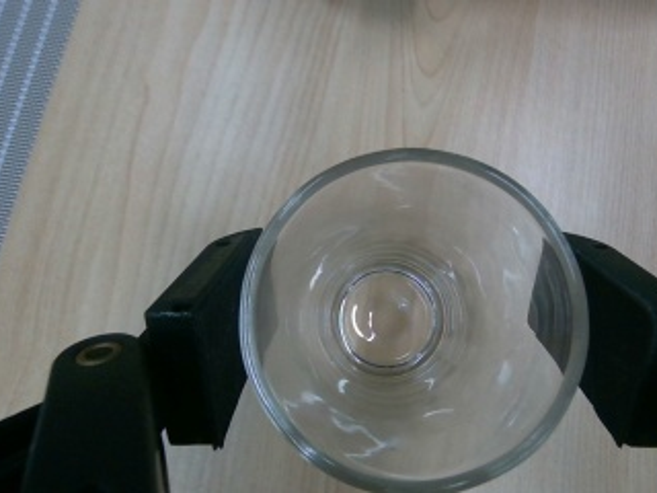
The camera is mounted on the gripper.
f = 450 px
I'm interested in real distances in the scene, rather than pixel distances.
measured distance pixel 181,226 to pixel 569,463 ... 191 mm
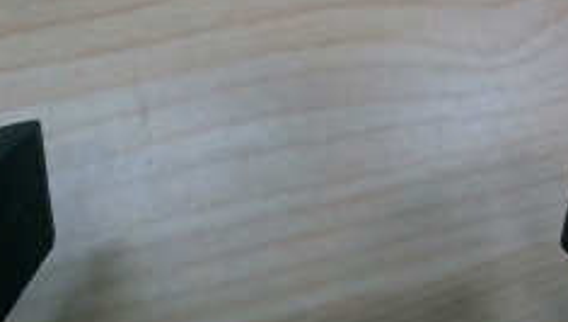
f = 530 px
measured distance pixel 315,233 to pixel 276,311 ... 18 mm
